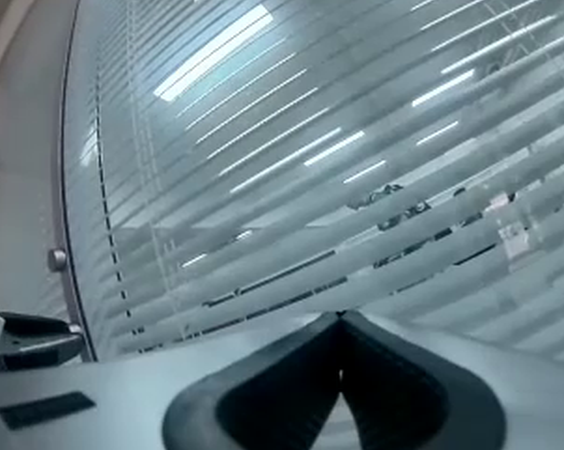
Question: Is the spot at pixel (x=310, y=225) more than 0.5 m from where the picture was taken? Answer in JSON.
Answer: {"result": false}

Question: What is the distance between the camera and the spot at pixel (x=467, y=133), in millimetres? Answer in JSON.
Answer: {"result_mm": 153}

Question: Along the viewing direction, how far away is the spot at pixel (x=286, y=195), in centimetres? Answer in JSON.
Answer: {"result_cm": 21.9}

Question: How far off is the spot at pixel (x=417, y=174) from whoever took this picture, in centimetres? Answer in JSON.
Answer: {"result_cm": 17.1}

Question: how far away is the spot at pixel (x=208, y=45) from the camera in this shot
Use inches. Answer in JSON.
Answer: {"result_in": 10.8}

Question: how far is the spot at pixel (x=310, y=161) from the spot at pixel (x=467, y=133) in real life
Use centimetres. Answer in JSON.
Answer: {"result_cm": 11.5}

